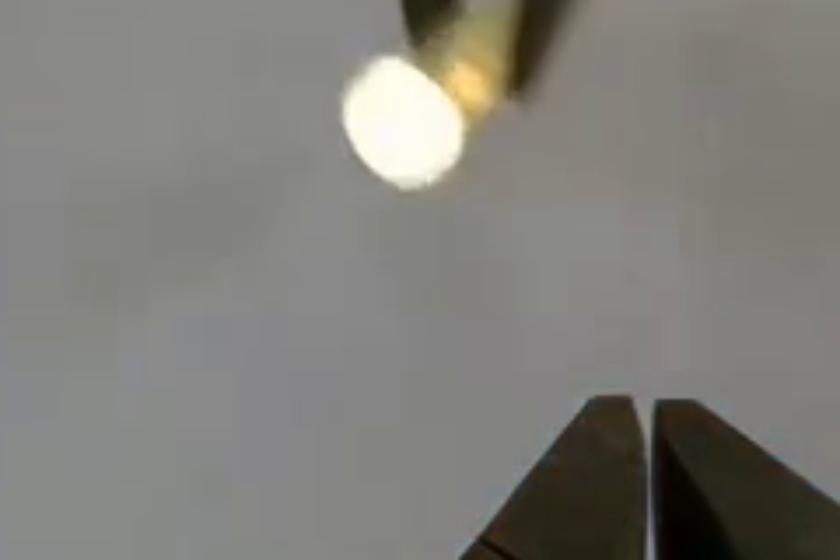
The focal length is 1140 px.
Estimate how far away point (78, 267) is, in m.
0.30
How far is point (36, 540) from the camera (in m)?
0.25
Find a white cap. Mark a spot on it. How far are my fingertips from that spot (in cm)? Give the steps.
Where the fingertips would meet: at (670, 459), depth ≈ 10.9 cm
White cap: at (400, 113), depth ≈ 26.1 cm
Ahead = object depth - fingertip depth = 26.1 - 10.9 = 15.2 cm
Right of the fingertips ≈ -4.7 cm
Down from the fingertips ≈ -5.3 cm
Straight-line distance = √(ahead² + right² + down²) = √(15.2² + (-4.7)² + (-5.3)²) = 16.8 cm
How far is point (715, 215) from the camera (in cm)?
34.4
